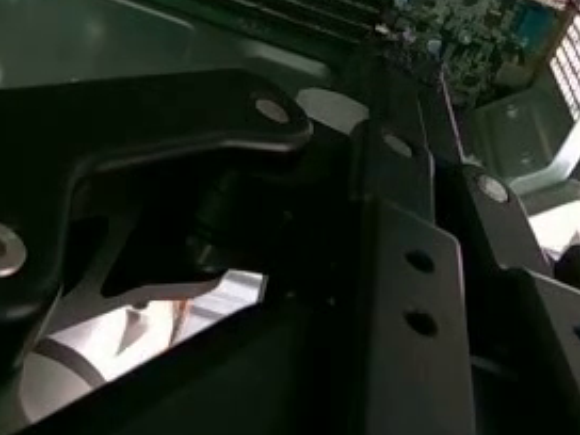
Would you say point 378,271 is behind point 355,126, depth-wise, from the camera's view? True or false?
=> False.
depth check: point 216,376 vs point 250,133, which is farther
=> Point 250,133.
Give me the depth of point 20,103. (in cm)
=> 9.5 cm.
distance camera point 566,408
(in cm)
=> 8.4 cm.
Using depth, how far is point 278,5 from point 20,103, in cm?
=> 36.5 cm.
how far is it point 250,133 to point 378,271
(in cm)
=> 2.9 cm.
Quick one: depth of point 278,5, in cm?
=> 44.4 cm.
